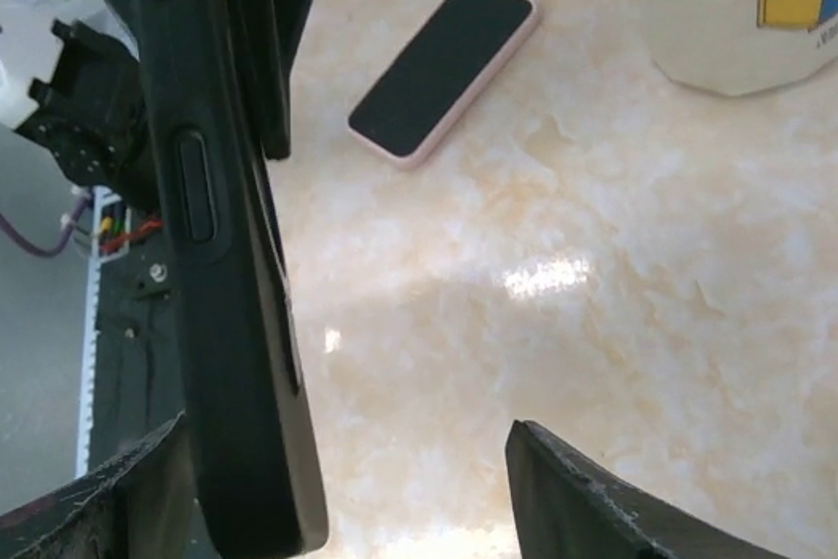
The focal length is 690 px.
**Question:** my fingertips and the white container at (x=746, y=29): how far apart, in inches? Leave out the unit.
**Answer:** 13.8

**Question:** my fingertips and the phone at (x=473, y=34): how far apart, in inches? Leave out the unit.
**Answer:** 17.0

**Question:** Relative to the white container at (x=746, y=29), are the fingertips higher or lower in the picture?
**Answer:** lower

